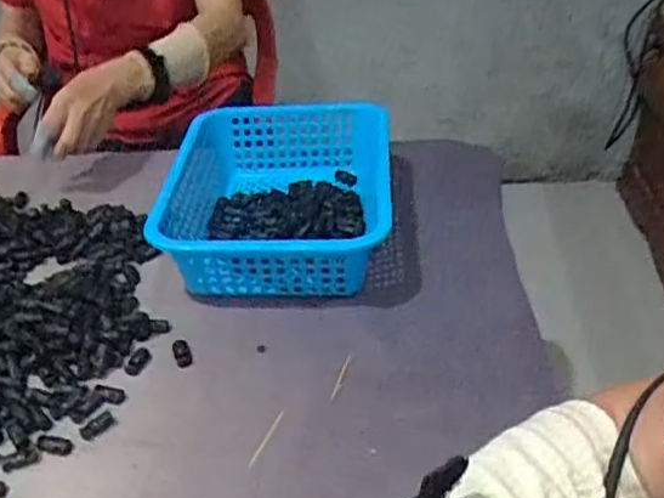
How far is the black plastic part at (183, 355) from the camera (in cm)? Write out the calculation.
Endpoints: (178, 339), (186, 367)
True size ~ 2.5 cm
Apparent size = sqrt((186 - 178)**2 + (367 - 339)**2) = 29 px
Focal length ~ 730 px
Distance = focal length * true size / apparent size = 730 * 2.5 / 29 = 62.9 cm
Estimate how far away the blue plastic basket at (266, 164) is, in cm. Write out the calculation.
Endpoints: (144, 223), (392, 223)
True size ~ 25.4 cm
Apparent size = 392 - 144 = 248 px
Distance = focal length * true size / apparent size = 730 * 25.4 / 248 = 74.8 cm
